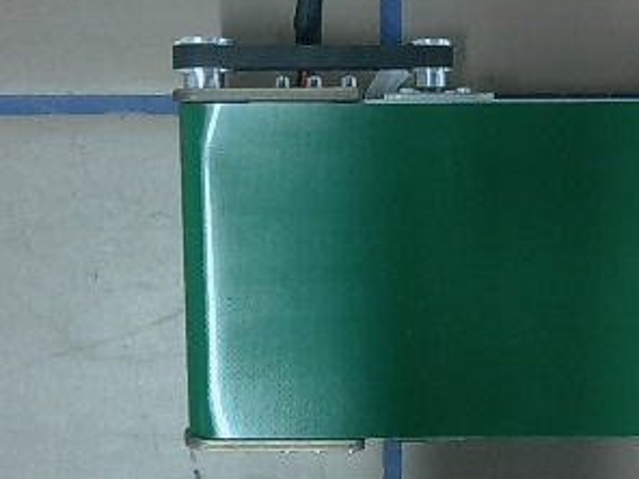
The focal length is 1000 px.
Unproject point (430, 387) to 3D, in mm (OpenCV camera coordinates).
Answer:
(49, 65, 440)

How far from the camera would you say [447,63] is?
455 mm

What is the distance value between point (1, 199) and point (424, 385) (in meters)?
0.235

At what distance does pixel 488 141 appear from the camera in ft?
1.400

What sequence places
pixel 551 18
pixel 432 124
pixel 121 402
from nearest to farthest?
1. pixel 432 124
2. pixel 551 18
3. pixel 121 402

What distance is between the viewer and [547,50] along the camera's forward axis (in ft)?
1.616

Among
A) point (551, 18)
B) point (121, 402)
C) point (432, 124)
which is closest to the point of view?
point (432, 124)

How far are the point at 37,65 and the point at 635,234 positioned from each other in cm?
29.7

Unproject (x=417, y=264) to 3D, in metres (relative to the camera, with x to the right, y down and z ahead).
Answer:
(0.043, 0.011, 0.435)

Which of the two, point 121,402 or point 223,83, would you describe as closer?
point 223,83

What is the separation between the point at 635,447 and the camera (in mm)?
518

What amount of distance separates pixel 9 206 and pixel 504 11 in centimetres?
26.5

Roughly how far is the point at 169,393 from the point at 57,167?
129mm

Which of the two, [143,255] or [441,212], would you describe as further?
[143,255]

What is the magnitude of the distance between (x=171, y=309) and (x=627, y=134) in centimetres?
24.0

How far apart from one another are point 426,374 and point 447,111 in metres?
0.115

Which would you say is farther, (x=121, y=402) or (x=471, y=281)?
(x=121, y=402)

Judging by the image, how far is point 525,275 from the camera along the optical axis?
433mm

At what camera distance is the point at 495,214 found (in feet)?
1.413

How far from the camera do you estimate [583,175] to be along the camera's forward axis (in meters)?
0.428

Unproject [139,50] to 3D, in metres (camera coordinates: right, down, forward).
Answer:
(-0.089, -0.093, 0.499)

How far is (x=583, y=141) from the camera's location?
0.426 meters

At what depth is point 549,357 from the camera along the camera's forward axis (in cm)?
43.7
